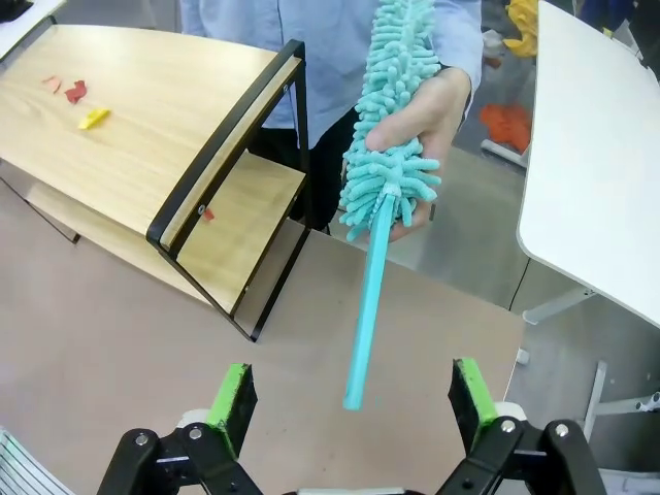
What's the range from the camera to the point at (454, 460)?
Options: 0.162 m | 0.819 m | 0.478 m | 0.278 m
0.478 m

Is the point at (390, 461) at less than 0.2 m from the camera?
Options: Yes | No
No

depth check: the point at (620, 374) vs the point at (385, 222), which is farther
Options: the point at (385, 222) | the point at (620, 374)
the point at (620, 374)

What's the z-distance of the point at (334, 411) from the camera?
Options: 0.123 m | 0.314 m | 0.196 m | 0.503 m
0.503 m

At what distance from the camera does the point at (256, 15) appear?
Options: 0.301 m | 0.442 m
0.442 m

